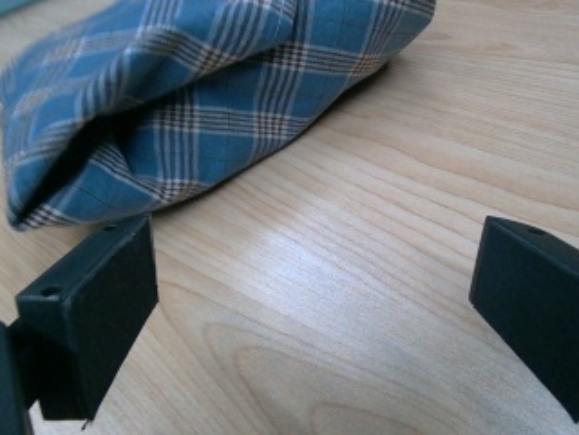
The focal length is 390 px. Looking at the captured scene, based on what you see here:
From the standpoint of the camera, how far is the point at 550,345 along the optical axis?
0.243 feet

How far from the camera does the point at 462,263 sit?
0.142m

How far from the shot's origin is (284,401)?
0.117 m

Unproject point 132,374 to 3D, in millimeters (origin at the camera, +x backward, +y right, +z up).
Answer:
(-127, -52, -52)

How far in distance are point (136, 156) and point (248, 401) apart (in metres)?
0.104

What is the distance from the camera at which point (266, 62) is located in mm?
166

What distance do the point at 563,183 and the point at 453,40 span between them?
0.123m

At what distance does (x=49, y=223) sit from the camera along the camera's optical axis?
0.140 meters

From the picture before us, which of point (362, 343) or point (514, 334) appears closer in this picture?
point (514, 334)

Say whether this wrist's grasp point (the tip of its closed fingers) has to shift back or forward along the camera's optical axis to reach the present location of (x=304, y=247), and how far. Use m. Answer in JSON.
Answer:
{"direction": "forward", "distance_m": 0.041}

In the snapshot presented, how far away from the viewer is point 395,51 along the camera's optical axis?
200mm

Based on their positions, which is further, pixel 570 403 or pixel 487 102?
pixel 487 102

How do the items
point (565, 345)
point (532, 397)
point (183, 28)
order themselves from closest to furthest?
1. point (565, 345)
2. point (532, 397)
3. point (183, 28)

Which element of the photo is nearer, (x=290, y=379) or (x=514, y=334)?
(x=514, y=334)

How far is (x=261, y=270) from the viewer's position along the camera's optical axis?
0.487ft

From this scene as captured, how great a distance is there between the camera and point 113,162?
0.493 feet

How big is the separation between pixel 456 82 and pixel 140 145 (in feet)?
0.535

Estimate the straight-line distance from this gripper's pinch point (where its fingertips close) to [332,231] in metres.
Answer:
0.046

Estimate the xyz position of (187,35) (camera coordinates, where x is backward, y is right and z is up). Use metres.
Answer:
(-0.143, -0.038, 0.067)

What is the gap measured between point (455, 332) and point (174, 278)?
101mm

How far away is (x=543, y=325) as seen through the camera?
76 millimetres

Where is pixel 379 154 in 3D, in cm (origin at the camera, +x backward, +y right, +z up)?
(-18.3, 4.1, 2.9)

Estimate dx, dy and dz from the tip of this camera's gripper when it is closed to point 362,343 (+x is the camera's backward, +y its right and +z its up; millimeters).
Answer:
(-13, 19, -31)

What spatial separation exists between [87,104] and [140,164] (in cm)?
3.3

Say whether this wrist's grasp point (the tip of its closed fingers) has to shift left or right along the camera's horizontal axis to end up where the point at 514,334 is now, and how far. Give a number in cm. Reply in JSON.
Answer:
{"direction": "right", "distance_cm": 4.3}

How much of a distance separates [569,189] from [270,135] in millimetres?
124

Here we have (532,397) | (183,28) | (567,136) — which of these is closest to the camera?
(532,397)
